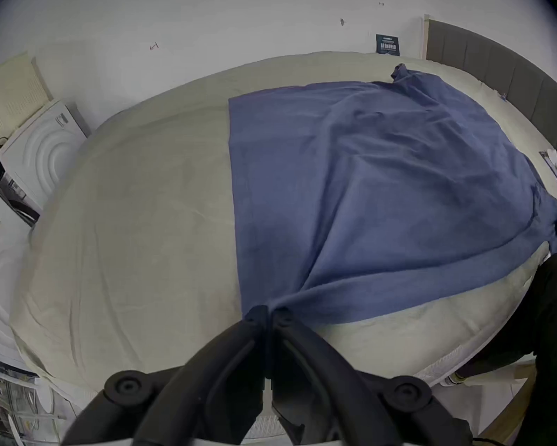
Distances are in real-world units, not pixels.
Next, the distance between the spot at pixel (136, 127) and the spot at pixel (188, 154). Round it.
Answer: ~0.36 metres
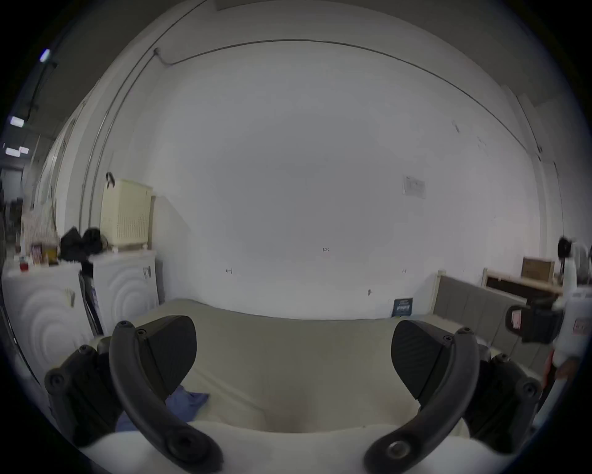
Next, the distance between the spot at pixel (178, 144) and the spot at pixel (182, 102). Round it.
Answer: ~0.30 metres
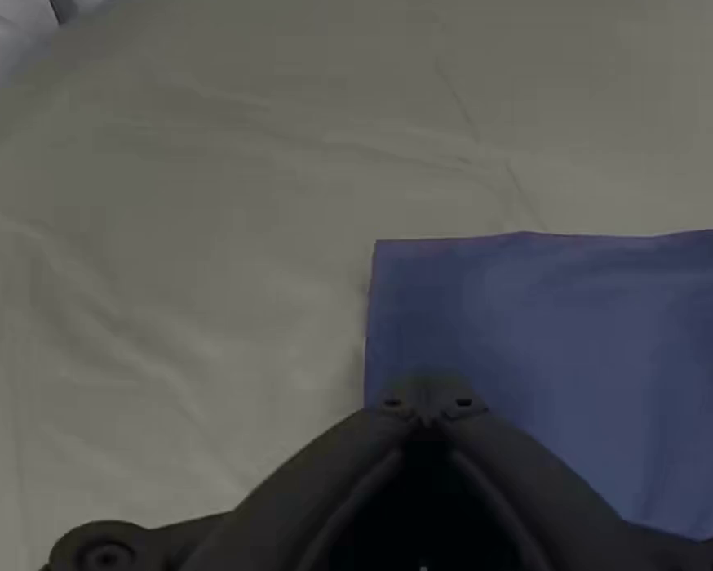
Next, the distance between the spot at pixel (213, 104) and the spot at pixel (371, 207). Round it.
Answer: ~0.22 metres
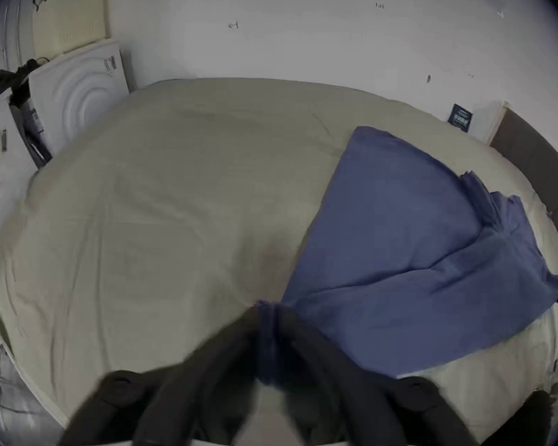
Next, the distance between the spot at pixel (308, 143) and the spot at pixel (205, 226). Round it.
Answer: ~0.22 metres
